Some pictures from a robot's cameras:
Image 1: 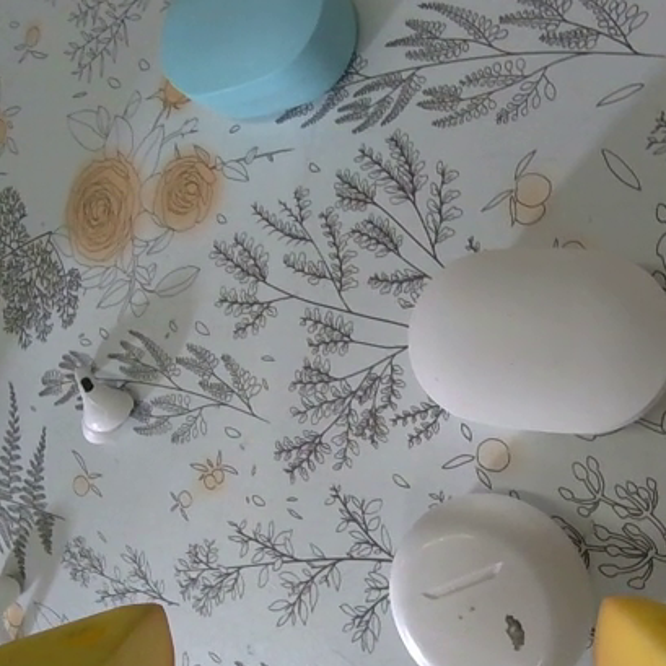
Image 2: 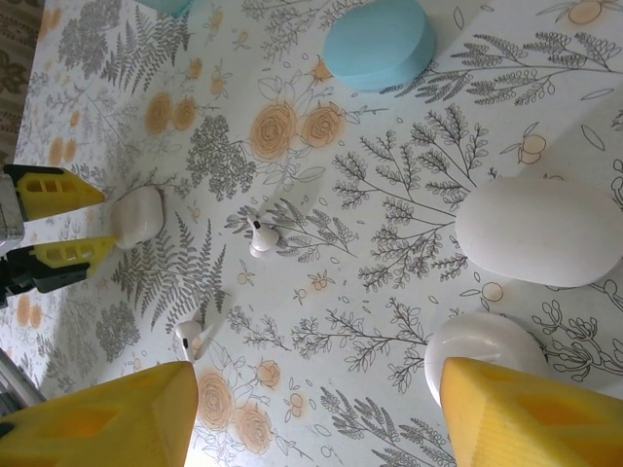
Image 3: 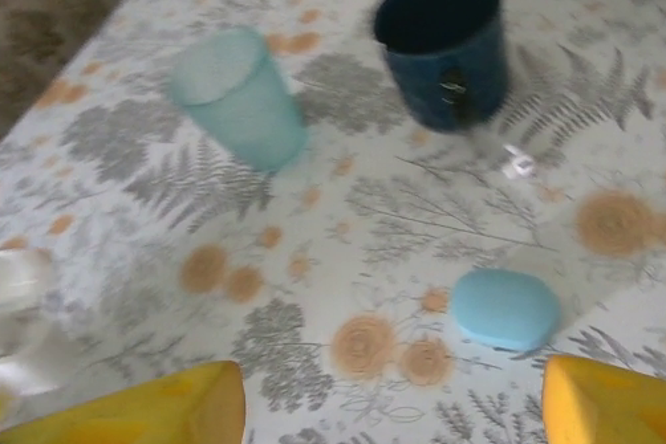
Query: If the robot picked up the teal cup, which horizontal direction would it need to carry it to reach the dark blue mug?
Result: right
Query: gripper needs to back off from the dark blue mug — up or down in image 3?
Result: down
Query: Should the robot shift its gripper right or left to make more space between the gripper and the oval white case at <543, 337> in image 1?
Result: left
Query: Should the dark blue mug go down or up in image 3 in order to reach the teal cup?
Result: down
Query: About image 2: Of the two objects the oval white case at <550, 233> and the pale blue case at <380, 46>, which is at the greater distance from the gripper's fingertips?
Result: pale blue case
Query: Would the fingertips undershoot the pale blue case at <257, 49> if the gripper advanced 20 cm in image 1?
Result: Nope.
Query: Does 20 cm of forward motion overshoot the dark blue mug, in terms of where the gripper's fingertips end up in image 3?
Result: Nope.
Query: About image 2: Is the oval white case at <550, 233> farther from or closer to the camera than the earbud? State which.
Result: closer
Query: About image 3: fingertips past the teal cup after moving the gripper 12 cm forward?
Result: Nope.
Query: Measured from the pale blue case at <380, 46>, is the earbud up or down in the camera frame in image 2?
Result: down
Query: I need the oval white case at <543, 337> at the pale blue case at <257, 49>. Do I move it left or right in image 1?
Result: left
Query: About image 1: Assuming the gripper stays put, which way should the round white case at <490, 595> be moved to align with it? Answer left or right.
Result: left
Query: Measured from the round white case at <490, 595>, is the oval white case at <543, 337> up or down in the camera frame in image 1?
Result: up
